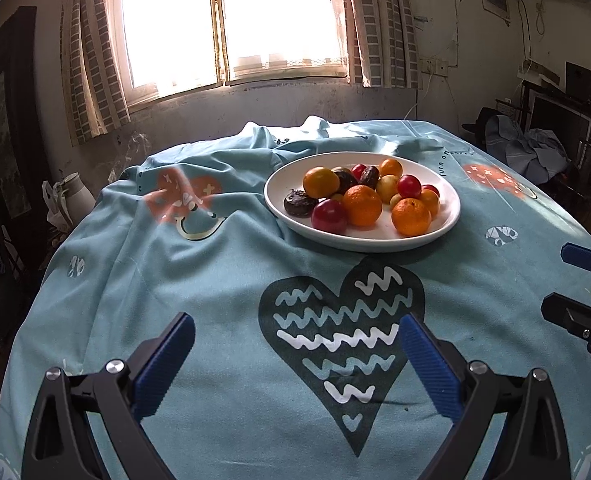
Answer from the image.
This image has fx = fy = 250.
Q1. How far back from the lens is the point at 170,257, in inches? Roughly is fine.
A1. 10 inches

Q2. Who's closer to the camera, the point at 476,100 or the point at 321,351?
A2. the point at 321,351

Q3. Estimate the distance from the camera to the point at 399,446. Answer in inches. Roughly is fine.
A3. 4 inches

